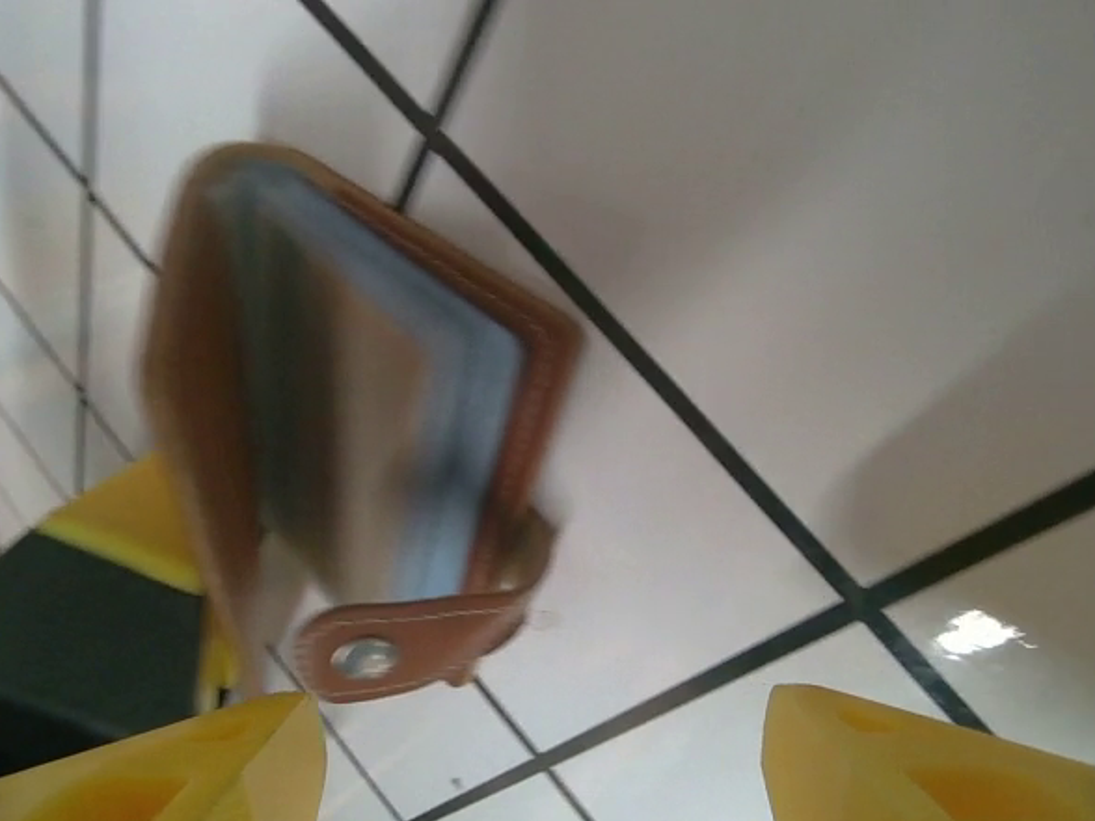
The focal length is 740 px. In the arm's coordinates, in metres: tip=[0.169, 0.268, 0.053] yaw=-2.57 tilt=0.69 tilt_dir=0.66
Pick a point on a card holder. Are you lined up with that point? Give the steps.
Card holder: at (354, 390)
Spot straight below the gripper: (704, 561)
Offset right in the picture ≈ -0.072 m
Offset up in the picture ≈ 0.016 m
Picture right, in the arm's axes = (cos(yaw), sin(yaw)) = (cos(-2.57), sin(-2.57)) = (-0.841, -0.541)
Picture up, in the arm's axes = (-sin(yaw), cos(yaw)) = (0.541, -0.841)
Move = offset right × picture right + offset up × picture up = -0.072 × (-0.841, -0.541) + 0.016 × (0.541, -0.841) = (0.069, 0.025) m
Goal = tip + move = (0.169, 0.268) + (0.069, 0.025) = (0.238, 0.293) m
Length of the move = √(0.069² + 0.025²) = 0.073 m
Lined up (within 0.02 m)? 0.073 ≥ 0.02, so no
